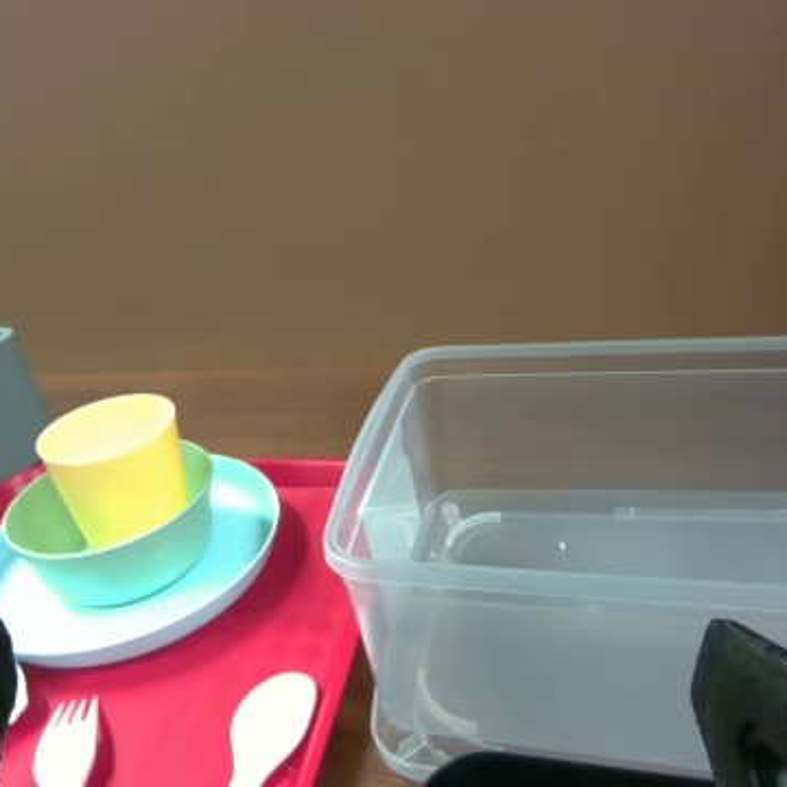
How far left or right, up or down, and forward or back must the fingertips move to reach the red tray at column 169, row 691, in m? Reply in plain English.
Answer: 0.088 meters left, 0.195 meters down and 0.170 meters forward from the fingertips.
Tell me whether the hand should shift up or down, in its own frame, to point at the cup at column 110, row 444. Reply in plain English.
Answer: To aim directly at the cup at column 110, row 444, the end effector must shift, in its own frame, down.
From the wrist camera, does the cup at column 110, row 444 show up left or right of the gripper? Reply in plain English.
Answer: It's left for the cup at column 110, row 444.
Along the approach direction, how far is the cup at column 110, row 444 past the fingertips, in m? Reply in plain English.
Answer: Roughly 0.259 meters.
